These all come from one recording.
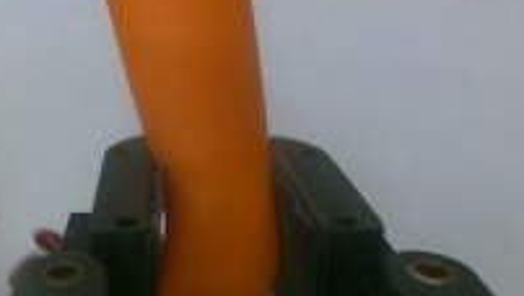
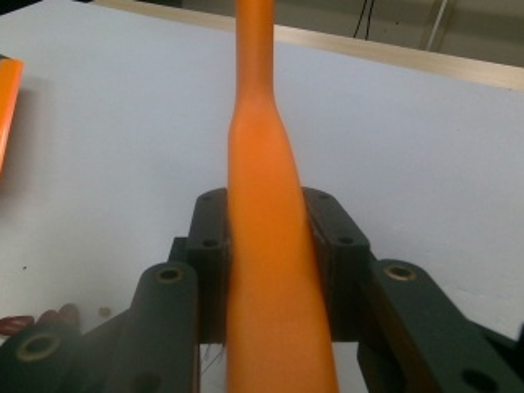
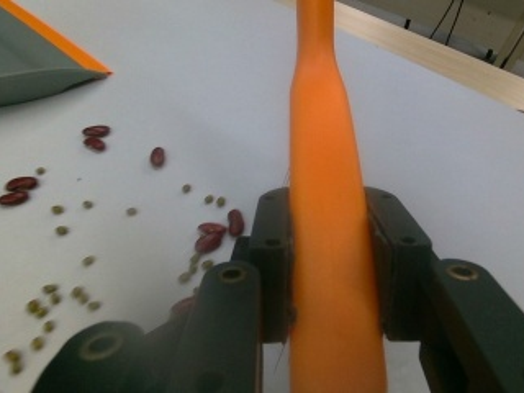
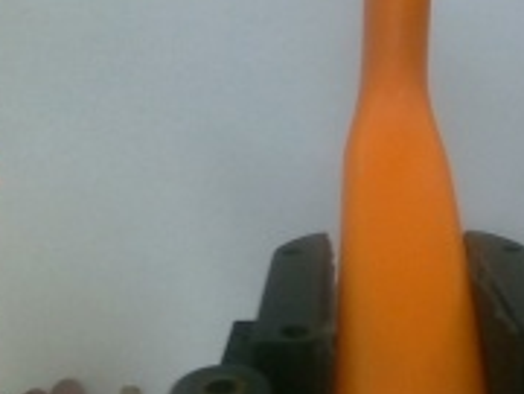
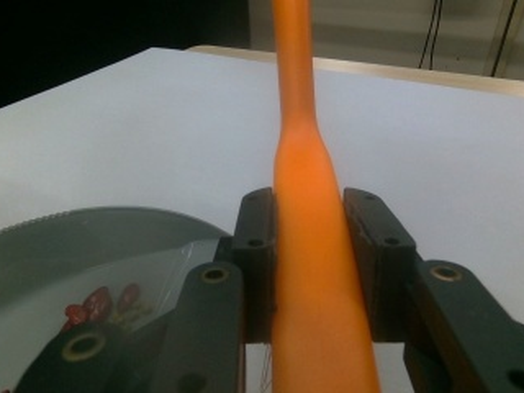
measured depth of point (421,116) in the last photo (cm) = 31
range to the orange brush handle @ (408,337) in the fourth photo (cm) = 8
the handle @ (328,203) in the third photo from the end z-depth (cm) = 8
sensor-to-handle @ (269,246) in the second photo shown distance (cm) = 9
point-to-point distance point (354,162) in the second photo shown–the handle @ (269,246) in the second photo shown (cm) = 16
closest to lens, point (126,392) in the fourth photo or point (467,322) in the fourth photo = point (467,322) in the fourth photo
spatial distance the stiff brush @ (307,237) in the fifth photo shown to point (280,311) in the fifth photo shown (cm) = 2
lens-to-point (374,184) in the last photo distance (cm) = 24
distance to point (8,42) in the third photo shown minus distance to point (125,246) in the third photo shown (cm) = 11
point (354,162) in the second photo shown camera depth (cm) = 24
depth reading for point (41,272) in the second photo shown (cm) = 17
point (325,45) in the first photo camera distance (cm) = 30
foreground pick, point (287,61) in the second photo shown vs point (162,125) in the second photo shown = point (162,125) in the second photo shown
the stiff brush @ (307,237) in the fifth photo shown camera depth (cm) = 9
